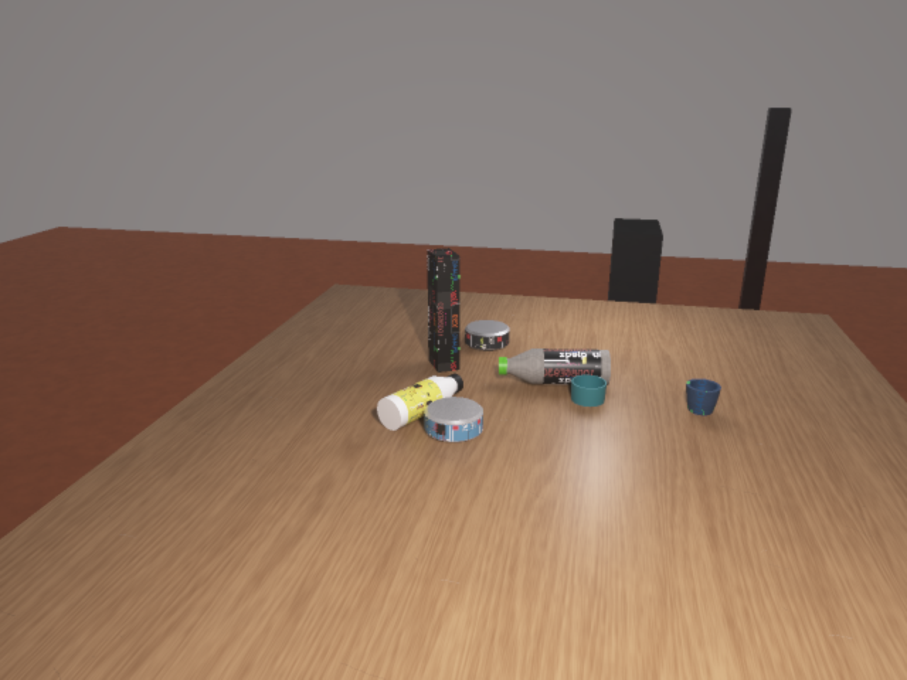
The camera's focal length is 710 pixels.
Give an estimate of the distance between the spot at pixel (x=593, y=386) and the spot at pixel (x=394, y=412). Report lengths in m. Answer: 0.336 metres
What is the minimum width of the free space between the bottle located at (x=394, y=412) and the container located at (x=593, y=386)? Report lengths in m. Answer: 0.170 metres
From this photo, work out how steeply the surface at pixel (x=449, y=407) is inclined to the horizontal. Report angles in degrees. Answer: 0 deg
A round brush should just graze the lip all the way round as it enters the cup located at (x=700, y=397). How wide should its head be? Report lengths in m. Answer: 0.041 metres
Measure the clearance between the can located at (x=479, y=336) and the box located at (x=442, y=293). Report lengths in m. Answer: 0.060 metres
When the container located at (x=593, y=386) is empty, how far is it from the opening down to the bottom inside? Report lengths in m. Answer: 0.024 metres
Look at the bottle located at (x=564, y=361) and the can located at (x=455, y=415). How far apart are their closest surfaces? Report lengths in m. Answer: 0.130 metres
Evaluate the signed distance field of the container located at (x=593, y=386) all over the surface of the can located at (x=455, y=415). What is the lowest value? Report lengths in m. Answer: 0.167 metres
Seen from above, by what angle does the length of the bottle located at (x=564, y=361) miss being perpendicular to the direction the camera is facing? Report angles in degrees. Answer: 2 deg
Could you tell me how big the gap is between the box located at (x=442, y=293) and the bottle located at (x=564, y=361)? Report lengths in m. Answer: 0.075 metres
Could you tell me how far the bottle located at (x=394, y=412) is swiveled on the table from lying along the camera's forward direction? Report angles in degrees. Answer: 41 deg
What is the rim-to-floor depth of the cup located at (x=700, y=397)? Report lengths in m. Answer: 0.037 metres
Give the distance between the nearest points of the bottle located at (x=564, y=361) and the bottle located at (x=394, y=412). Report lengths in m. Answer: 0.078 metres
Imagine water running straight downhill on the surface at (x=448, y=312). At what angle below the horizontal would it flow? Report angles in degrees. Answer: 90 deg
